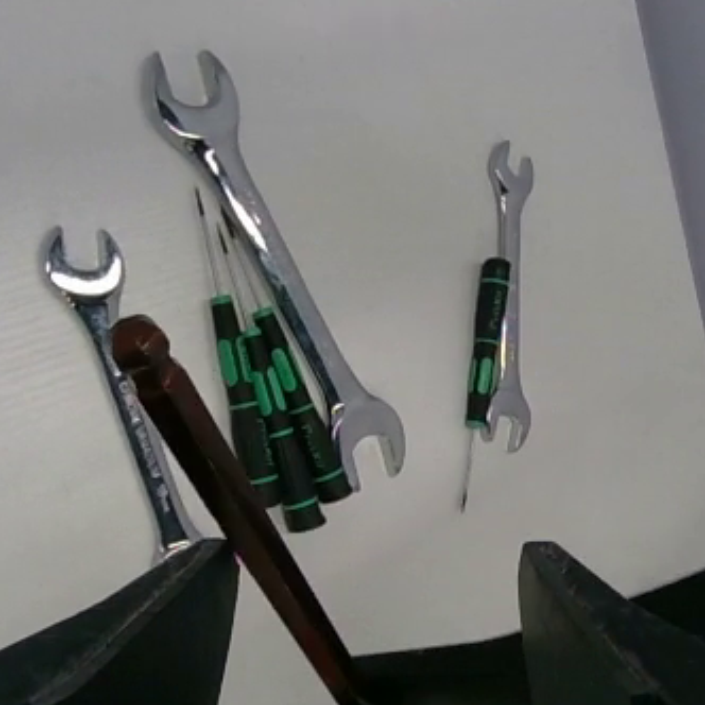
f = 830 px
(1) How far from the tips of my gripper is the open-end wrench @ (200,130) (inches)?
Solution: 11.1 inches.
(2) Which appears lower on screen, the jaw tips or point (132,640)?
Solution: Point (132,640).
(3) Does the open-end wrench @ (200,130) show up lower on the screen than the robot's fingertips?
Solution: No.
